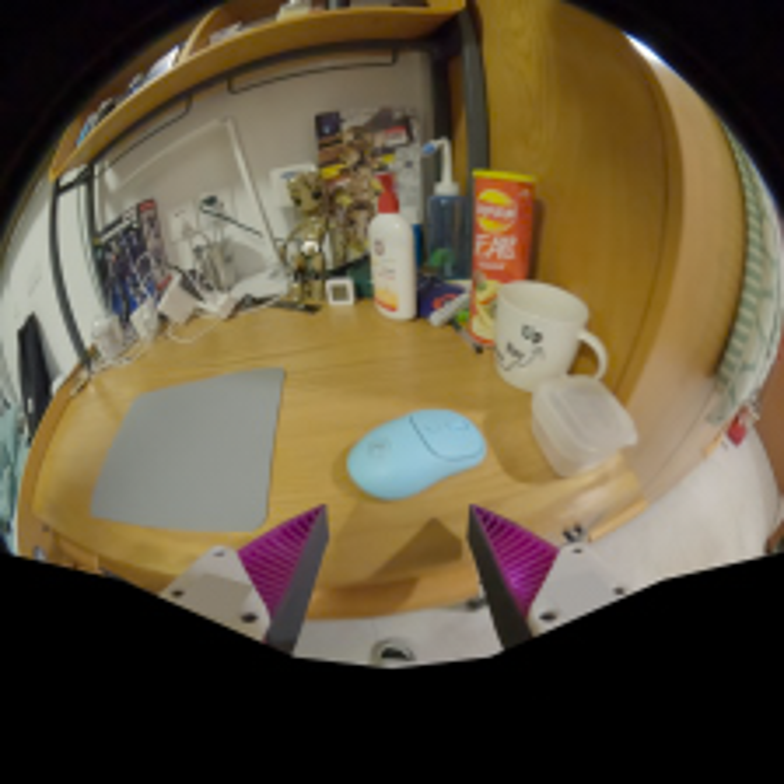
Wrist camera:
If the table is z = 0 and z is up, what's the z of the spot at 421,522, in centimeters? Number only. 0.0
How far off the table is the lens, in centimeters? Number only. 20.5
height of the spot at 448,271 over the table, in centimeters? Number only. 2.7
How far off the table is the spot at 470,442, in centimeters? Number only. 2.1
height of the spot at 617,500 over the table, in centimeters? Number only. 0.0
